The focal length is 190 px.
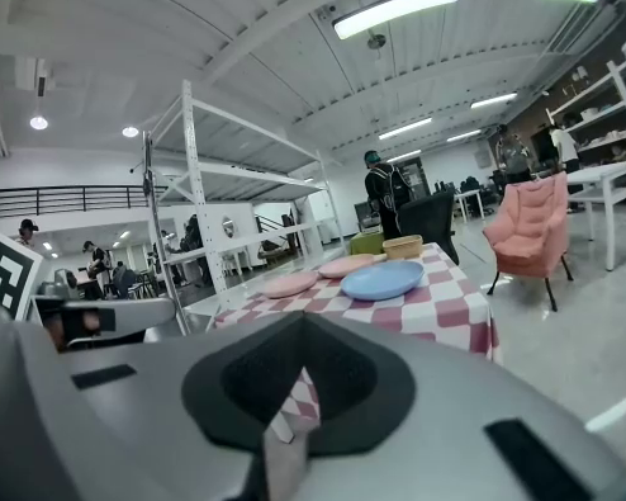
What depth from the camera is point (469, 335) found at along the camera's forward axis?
0.317 meters

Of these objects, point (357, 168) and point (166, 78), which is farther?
point (357, 168)

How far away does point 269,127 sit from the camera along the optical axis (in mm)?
2335

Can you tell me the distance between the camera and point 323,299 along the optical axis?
1.937 ft

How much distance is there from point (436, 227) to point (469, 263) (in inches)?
56.56

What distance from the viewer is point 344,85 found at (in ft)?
7.137

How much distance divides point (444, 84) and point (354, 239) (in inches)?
133.15

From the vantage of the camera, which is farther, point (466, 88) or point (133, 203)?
point (133, 203)

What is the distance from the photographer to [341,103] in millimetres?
2558

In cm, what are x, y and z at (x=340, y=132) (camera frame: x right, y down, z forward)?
(63.1, -261.6, 374.9)

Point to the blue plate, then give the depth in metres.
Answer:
[382, 282], 0.593 metres

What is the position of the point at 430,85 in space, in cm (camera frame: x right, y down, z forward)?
(216.3, -285.4, 235.2)

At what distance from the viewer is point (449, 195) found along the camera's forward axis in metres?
1.175

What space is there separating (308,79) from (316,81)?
133 millimetres

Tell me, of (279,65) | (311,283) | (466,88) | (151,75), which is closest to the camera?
(311,283)

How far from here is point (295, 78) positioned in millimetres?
1834

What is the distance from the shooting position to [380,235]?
254.3cm

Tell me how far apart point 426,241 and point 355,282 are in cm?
103.0
